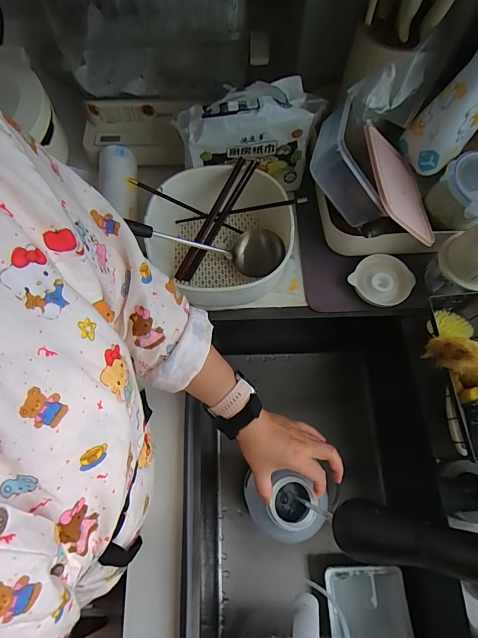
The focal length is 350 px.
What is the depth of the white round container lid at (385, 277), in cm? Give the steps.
Edge pixels: (361, 260), (402, 302)
Real span ≈ 10.2 cm
Span in pixels = √((402 - 361)² + (302 - 260)²) = 59 px
Distance = focal length · real span / span in pixels = 350 · 10.2 / 59 = 60.5 cm
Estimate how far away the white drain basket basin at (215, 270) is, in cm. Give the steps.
Edge pixels: (144, 240), (295, 239)
Real span ≈ 25.9 cm
Span in pixels = √((295 - 144)² + (240 - 239)²) = 151 px
Distance = focal length · real span / span in pixels = 350 · 25.9 / 151 = 60.0 cm
